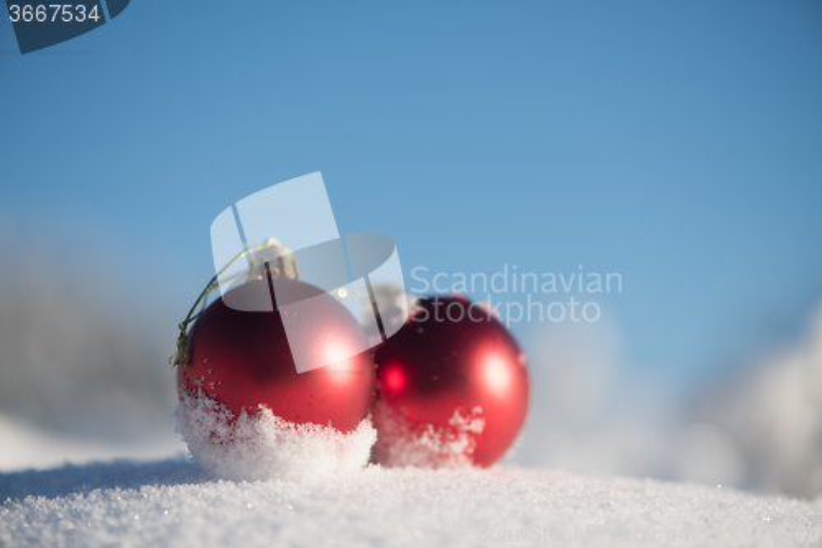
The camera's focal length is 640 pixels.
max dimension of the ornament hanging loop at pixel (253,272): 2 inches
